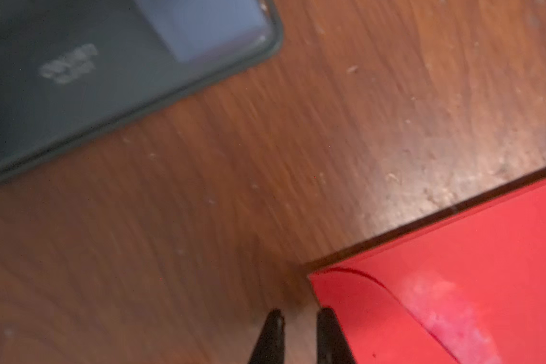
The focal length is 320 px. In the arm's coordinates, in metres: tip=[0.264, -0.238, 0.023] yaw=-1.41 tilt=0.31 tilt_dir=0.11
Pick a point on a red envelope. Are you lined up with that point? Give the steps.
Red envelope: pixel (509, 312)
Spot straight below the gripper: (303, 292)
Gap right in the picture ≈ 0.070 m
Gap up in the picture ≈ -0.008 m
Picture right, in the arm's axes = (cos(yaw), sin(yaw)) = (cos(-1.41), sin(-1.41)) = (0.160, -0.987)
Picture up, in the arm's axes = (-sin(yaw), cos(yaw)) = (0.987, 0.160)
Move = gap right × picture right + gap up × picture up = 0.070 × (0.160, -0.987) + (-0.008) × (0.987, 0.160) = (0.003, -0.070) m
Target = tip + move = (0.264, -0.238) + (0.003, -0.070) = (0.267, -0.308) m
Distance to move = √(0.003² + (-0.070)²) = 0.070 m
Lined up (within 0.02 m)? 0.070 ≥ 0.02, so no
